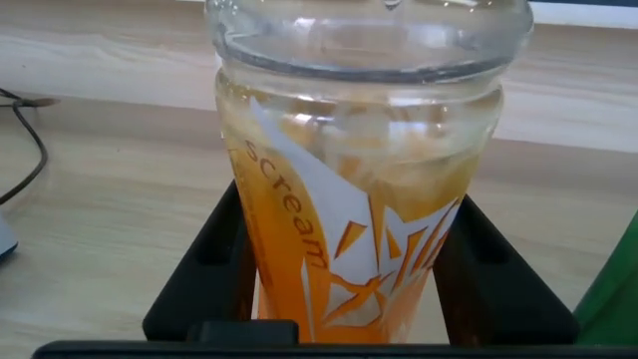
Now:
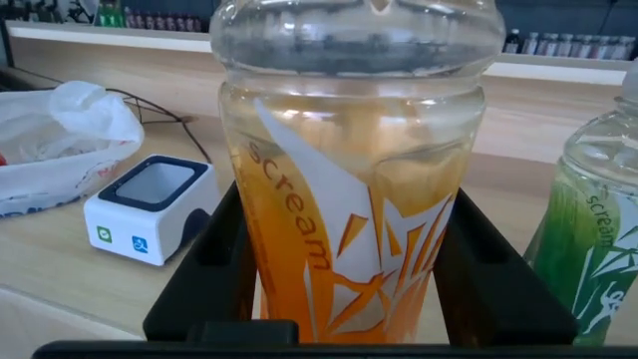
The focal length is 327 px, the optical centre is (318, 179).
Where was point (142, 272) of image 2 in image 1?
out of view
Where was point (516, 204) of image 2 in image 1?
[490, 197]
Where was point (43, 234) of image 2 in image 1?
out of view
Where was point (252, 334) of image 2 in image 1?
on the gripper
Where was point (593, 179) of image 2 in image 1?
out of view
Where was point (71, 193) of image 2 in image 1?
out of view
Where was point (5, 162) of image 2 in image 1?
out of view
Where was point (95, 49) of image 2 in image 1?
out of view
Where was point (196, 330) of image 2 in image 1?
on the gripper
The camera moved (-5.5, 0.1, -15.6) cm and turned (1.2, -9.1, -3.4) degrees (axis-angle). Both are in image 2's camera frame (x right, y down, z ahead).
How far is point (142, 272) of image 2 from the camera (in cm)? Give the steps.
Same point in image 1: out of view, so can't triangulate
Depth: about 32.8 cm
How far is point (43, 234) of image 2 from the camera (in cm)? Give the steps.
Same point in image 1: out of view, so can't triangulate
Depth: about 37.6 cm
